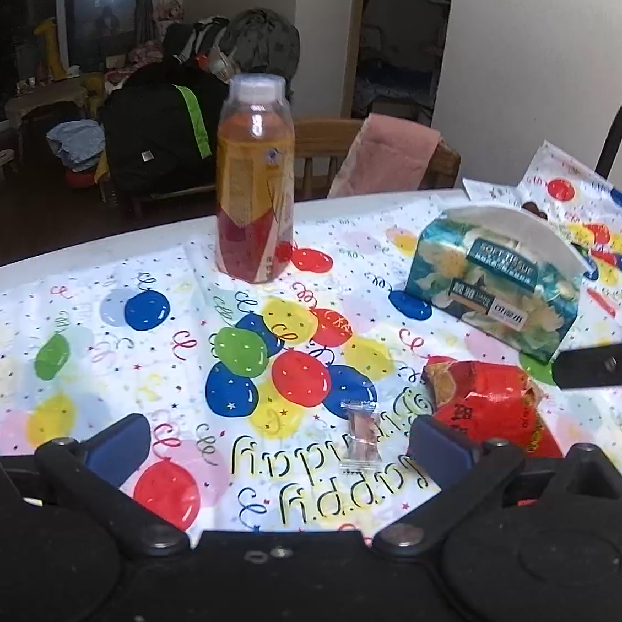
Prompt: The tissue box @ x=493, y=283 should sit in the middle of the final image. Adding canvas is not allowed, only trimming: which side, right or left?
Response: Left

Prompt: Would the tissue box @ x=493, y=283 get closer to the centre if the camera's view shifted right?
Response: Yes

